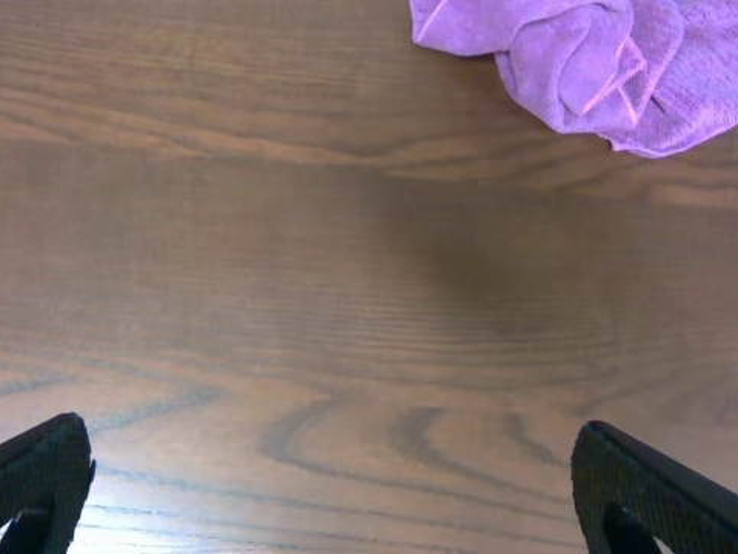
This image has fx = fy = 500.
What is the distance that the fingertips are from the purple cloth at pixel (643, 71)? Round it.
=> 45 cm
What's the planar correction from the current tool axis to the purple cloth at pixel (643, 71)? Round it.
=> right 26 cm; up 5 cm
